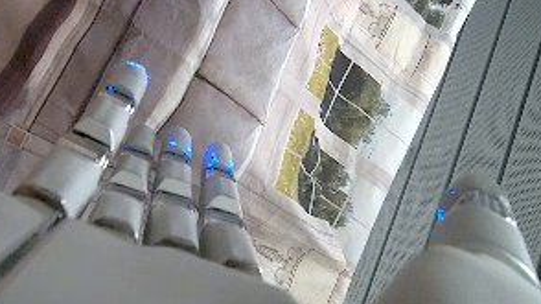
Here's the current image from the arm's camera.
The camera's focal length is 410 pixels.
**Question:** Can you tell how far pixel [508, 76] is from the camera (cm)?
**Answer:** Roughly 177.0 centimetres from the viewpoint.

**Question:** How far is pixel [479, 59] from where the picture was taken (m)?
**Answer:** About 1.928 metres from the camera.

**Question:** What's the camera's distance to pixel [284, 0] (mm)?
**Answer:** It's 728 millimetres away.

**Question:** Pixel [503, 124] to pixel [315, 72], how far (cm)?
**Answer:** Roughly 118.4 centimetres.

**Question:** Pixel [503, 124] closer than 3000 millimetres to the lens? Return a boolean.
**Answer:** true

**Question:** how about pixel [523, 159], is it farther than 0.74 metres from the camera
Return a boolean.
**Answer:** true

